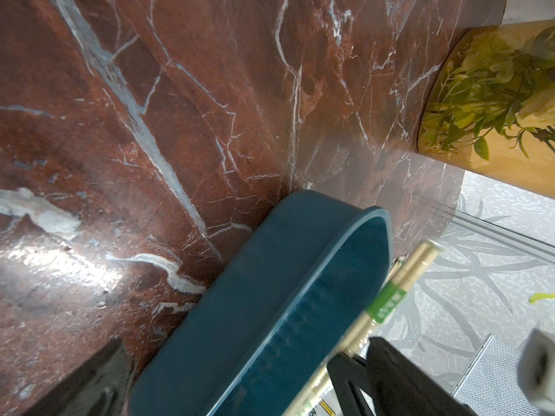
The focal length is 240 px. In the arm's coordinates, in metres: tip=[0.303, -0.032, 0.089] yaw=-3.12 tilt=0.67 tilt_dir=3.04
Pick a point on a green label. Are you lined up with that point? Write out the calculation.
Green label: at (392, 294)
Going straight down, the gripper lands at: (167, 247)
Error right in the image ≈ 0.107 m
Error up in the image ≈ -0.032 m
Image right, in the arm's axes = (cos(yaw), sin(yaw)) = (cos(-3.12), sin(-3.12)) = (-1.000, -0.022)
Image up, in the arm's axes = (-sin(yaw), cos(yaw)) = (0.022, -1.000)
Move = error right × image right + error up × image up = 0.107 × (-1.000, -0.022) + (-0.032) × (0.022, -1.000) = (-0.108, 0.030) m
New position = tip + move = (0.303, -0.032) + (-0.108, 0.030) = (0.195, -0.002) m
Length of the move = √((-0.108)² + 0.030²) = 0.112 m
Lined up (within 0.02 m)? 0.112 ≥ 0.02, so no
